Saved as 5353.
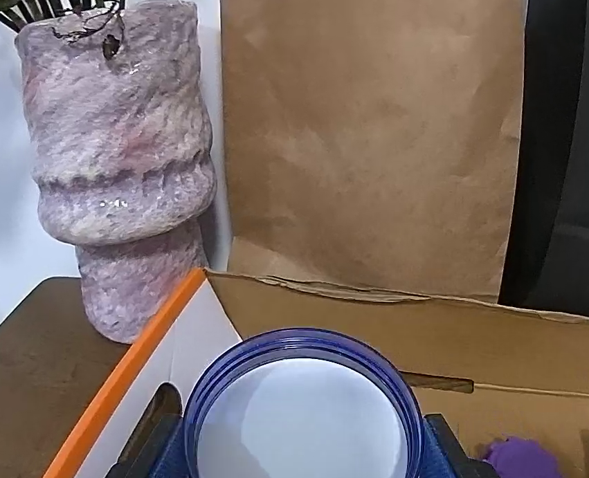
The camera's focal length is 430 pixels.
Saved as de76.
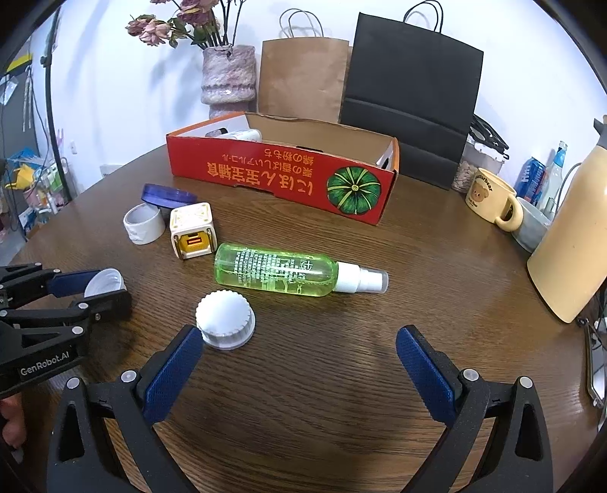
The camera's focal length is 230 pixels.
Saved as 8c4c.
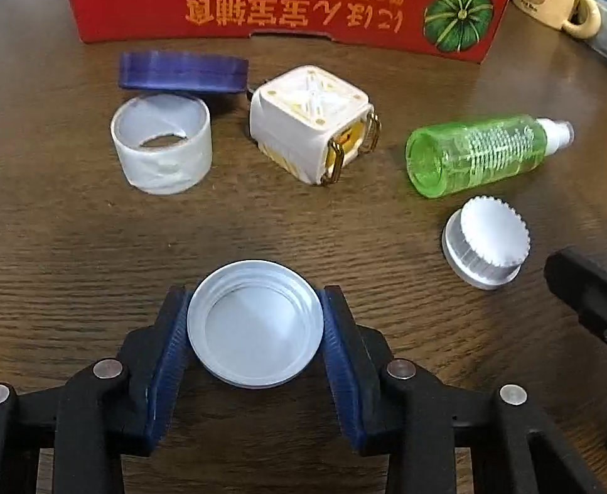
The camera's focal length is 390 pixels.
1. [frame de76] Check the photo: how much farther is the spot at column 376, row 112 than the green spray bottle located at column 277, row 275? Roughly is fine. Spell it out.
twenty centimetres
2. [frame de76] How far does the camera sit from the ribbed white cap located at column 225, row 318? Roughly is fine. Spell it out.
fourteen centimetres
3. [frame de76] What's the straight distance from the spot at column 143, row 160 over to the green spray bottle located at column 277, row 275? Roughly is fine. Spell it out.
forty-five centimetres
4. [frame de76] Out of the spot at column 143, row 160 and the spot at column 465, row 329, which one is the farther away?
the spot at column 143, row 160
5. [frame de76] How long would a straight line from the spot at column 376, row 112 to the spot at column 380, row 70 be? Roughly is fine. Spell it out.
nine centimetres
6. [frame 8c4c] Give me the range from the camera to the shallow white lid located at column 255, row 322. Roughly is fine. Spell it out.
eleven centimetres
